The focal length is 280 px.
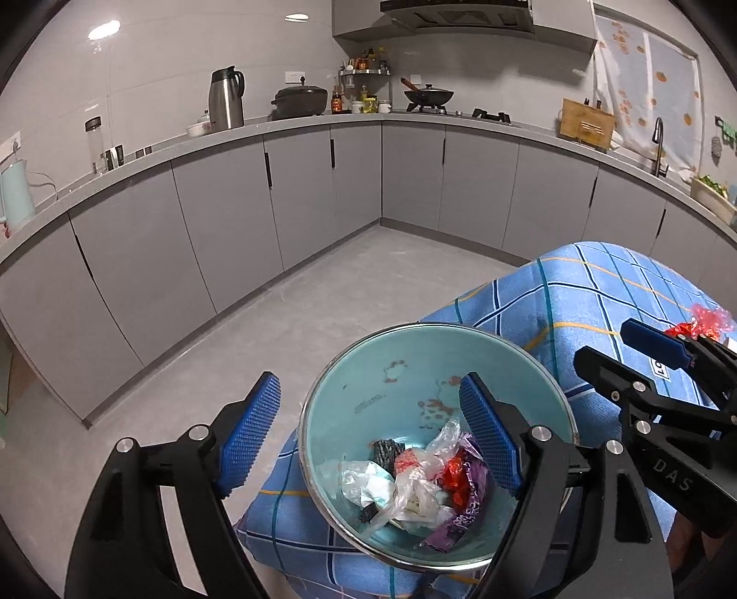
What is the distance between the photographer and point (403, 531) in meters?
0.265

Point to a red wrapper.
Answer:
(700, 323)

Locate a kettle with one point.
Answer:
(16, 198)

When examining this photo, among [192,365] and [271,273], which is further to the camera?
[271,273]

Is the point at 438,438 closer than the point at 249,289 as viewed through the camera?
Yes

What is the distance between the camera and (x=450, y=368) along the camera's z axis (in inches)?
11.72

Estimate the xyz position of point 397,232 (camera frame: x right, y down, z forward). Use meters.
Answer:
(0.190, -0.463, 1.841)

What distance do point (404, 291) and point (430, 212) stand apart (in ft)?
2.039

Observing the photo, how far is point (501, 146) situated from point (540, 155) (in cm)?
20.7

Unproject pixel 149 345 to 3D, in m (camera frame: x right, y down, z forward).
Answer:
(-0.833, 0.162, 0.832)

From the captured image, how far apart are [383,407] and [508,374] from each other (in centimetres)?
14.7

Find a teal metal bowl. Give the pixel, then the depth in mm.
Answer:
(369, 369), 277 mm

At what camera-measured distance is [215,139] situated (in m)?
0.759

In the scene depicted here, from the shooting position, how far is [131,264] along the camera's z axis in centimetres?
68.4

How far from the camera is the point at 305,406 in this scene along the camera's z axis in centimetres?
20.5

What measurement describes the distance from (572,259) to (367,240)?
1480 millimetres

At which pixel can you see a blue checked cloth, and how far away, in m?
(576,295), 0.279 m

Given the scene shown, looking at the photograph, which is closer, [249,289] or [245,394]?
[245,394]

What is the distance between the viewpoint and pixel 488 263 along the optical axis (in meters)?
1.544

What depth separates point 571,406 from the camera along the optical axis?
7.55 inches

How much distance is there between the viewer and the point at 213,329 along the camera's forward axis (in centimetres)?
111.1
